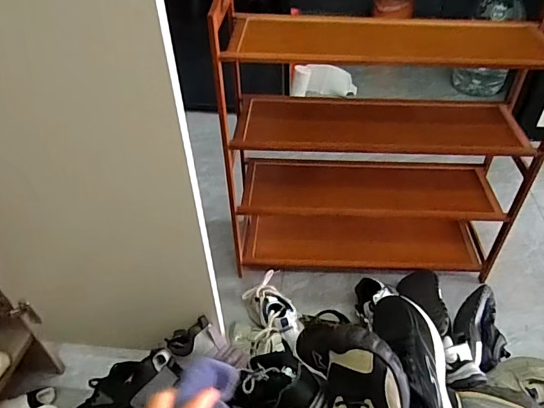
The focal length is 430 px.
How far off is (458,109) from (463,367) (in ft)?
1.759

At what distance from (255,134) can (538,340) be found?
83.4cm

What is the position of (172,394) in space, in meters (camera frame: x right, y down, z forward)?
(-0.088, 0.173, 0.382)

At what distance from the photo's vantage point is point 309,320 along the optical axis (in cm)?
99.4

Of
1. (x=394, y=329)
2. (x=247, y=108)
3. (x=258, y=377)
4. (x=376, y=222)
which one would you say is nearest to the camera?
(x=258, y=377)

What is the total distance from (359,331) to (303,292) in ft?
1.779

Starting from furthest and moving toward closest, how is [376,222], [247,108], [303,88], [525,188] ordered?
[303,88] > [376,222] > [247,108] > [525,188]

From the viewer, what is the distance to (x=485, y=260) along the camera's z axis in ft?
3.460

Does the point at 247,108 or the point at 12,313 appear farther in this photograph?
the point at 247,108

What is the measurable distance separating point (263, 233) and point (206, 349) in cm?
50.0

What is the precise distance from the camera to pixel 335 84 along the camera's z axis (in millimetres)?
1803

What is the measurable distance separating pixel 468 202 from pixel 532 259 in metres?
0.316

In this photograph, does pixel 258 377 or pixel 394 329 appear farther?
pixel 394 329

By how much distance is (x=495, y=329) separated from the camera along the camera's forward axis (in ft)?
2.949

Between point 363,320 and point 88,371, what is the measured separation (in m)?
0.625

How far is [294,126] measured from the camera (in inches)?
42.93

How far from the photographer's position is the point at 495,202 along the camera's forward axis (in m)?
0.982

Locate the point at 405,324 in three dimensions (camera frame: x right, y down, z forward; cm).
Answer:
(23.4, 20.9, 71.7)

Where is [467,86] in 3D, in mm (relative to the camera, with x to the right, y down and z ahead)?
(823, -483, 1809)

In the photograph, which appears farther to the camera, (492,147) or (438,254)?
(438,254)

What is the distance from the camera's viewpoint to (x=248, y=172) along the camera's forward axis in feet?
3.665

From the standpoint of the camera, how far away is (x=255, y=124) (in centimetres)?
108.7

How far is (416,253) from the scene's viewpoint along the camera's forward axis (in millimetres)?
1083
